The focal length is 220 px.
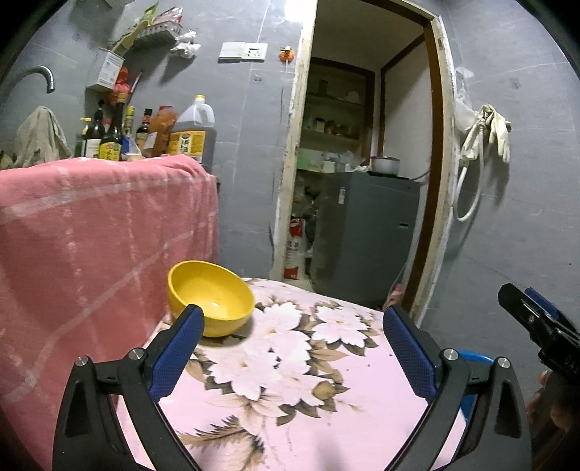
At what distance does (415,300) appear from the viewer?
3.155 feet

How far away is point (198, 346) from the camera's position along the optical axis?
26.6cm

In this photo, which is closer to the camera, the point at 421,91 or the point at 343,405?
the point at 343,405

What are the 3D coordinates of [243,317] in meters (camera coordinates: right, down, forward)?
(-0.065, 0.100, 0.288)

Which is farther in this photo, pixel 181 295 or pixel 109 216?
pixel 181 295

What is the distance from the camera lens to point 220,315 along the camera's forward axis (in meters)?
0.355

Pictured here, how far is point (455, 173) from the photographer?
2.497 ft

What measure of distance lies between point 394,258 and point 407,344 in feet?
4.333

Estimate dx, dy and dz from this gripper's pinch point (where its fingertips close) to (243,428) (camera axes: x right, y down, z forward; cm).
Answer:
(-4.9, 15.4, 3.6)

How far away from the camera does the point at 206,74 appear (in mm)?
588

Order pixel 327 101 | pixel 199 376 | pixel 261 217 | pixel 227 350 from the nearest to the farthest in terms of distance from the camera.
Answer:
pixel 199 376 → pixel 227 350 → pixel 261 217 → pixel 327 101

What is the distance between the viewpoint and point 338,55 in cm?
153.7

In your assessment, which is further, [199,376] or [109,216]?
[199,376]

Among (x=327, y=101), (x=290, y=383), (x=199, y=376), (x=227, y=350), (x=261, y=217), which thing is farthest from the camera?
(x=327, y=101)

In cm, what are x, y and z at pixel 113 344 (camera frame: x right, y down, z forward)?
(-20.6, 11.6, 17.6)

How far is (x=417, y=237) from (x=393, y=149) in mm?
802

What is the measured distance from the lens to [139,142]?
555 millimetres

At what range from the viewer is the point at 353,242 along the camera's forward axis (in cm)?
120.3

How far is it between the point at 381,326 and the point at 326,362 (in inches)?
5.95

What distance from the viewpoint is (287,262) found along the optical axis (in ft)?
5.667

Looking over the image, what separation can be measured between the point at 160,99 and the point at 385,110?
1834mm

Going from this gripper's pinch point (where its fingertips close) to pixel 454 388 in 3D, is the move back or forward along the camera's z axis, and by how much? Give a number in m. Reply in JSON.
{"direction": "back", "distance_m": 0.085}

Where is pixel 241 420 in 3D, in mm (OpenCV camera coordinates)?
(-52, 185, 176)

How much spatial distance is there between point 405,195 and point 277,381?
1256 mm

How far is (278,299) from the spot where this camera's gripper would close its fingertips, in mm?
293

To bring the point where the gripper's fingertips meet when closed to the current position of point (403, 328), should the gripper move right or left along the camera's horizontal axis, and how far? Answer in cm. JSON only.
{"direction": "right", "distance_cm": 5.0}

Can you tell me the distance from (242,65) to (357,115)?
1.626 metres
